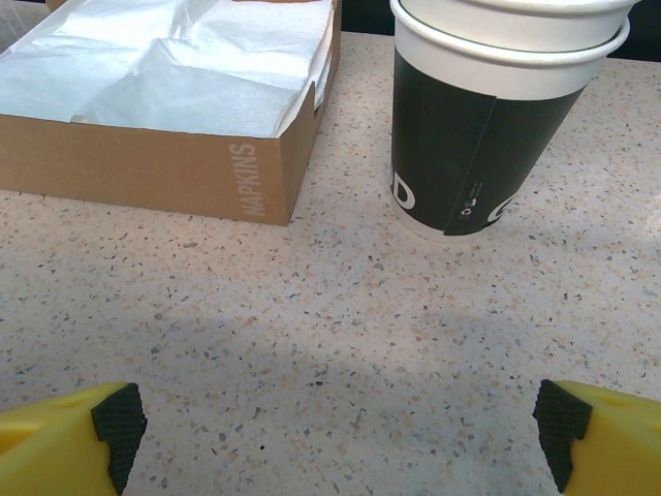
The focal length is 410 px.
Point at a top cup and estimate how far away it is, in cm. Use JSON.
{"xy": [512, 25], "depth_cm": 12.7}
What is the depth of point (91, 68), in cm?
24.9
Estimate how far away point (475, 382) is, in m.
0.17
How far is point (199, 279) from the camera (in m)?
0.20
